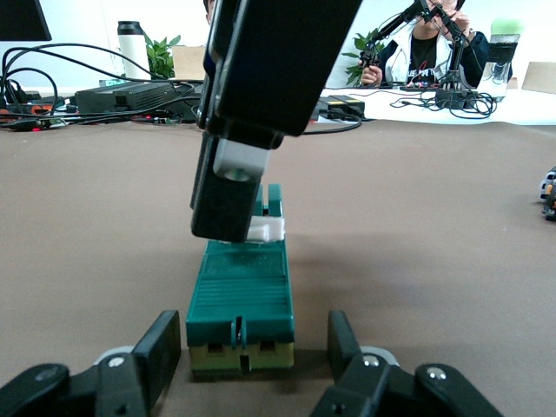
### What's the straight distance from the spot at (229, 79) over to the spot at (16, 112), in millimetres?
757 mm.

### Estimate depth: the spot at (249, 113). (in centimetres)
11.6 cm.

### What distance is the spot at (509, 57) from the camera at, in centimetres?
86.1 cm.

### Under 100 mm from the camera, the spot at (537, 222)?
No.

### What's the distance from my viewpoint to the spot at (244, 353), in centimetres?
13.9 cm.

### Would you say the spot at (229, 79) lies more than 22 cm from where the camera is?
No.

